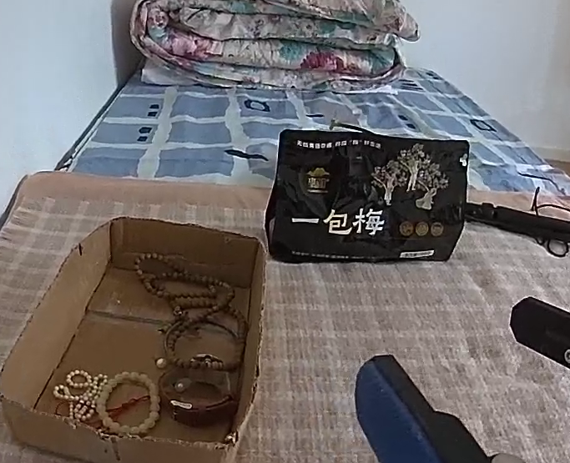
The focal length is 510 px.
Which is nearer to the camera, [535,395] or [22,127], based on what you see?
[535,395]

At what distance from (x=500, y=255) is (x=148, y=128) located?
69.8cm

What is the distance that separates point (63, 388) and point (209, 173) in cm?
48.5

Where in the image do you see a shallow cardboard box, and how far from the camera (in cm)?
(37, 359), 36.0 cm

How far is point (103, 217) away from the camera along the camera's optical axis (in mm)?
625

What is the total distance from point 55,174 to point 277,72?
30.14 inches

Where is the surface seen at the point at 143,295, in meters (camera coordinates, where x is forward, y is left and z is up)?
(0.492, 0.138, -0.064)

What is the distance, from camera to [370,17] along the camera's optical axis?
120.0 cm

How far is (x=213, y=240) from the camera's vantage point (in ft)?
1.684

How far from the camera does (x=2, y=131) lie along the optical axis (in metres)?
0.578

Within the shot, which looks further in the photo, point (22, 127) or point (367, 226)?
point (22, 127)

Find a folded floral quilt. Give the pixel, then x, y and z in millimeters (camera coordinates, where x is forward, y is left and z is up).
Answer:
[265,33], at (1234, 33, 495)

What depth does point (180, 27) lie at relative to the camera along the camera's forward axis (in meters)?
1.201

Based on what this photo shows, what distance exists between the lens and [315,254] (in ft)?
1.926

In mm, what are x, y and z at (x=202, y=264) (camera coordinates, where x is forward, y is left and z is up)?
(523, 84, -33)

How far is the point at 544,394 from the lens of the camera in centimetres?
43.5

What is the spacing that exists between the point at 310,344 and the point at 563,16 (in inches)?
75.59

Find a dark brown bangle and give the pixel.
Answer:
(200, 401)

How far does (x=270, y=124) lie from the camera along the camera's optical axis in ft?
3.358

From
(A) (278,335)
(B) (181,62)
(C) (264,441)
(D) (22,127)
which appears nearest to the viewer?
(C) (264,441)
